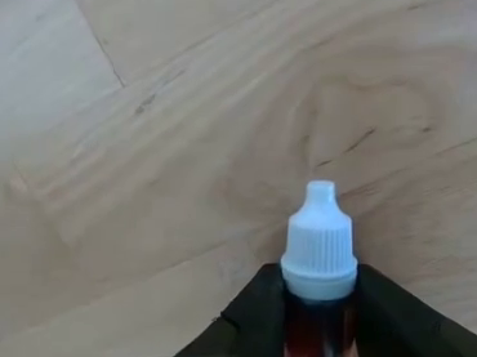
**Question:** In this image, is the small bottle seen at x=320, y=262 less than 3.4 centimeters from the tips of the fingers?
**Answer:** yes

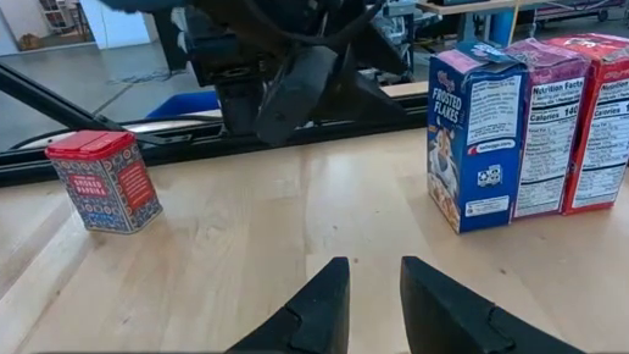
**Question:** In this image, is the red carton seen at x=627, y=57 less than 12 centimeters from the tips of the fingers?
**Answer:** no

